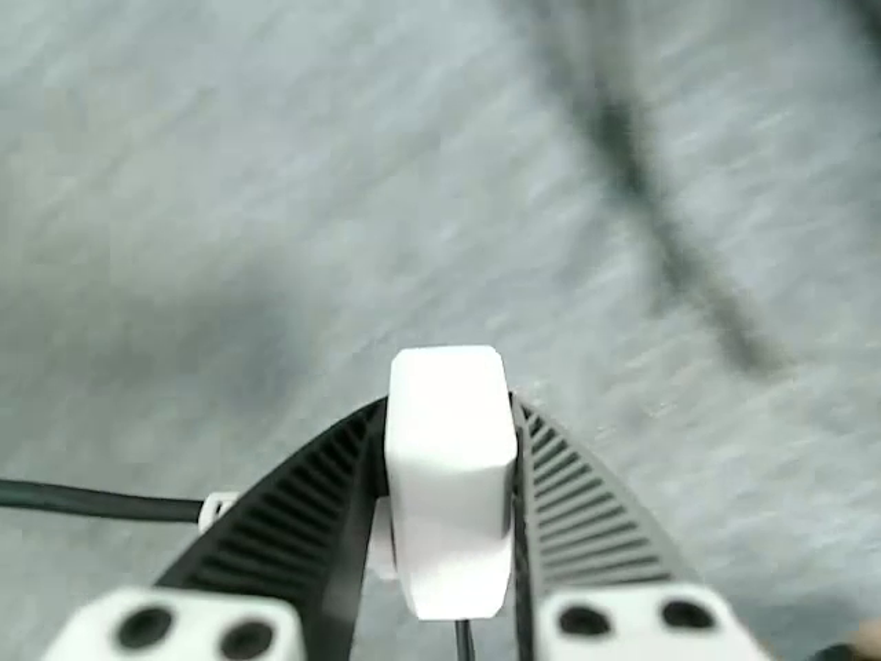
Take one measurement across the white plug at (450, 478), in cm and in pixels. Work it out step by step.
Physical size ≈ 6.2 cm
Opposite edges: (450, 346), (450, 620)
Size in the image = 620 - 346 = 274 px
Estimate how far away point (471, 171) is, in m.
0.175
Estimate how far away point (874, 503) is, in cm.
21.4
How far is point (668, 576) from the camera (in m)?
0.079
